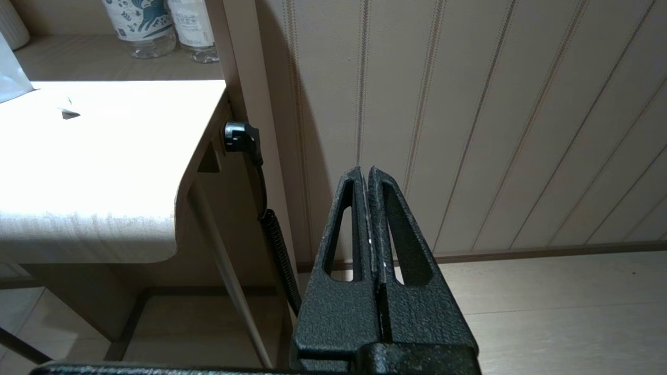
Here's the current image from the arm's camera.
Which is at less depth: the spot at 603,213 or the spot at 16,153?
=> spot at 16,153
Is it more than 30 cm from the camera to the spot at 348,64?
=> yep
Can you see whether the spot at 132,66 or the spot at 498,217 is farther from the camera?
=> spot at 498,217
